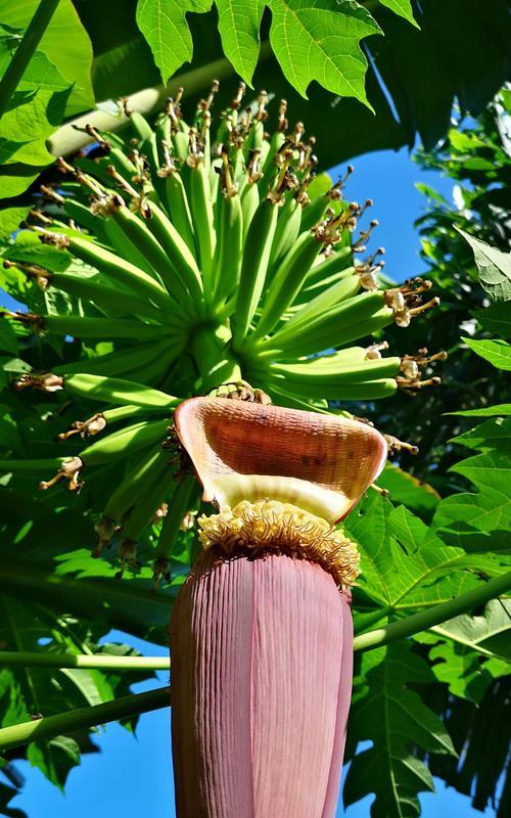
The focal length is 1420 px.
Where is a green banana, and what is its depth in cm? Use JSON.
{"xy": [228, 238], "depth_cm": 107.0}
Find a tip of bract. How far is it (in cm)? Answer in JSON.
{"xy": [279, 455], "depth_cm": 85.0}
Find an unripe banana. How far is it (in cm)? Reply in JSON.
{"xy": [254, 265], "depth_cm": 103.3}
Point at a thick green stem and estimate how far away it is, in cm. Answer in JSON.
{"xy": [138, 104], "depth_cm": 154.1}
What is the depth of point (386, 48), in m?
1.682
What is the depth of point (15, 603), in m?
1.272
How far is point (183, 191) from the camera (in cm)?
111.9
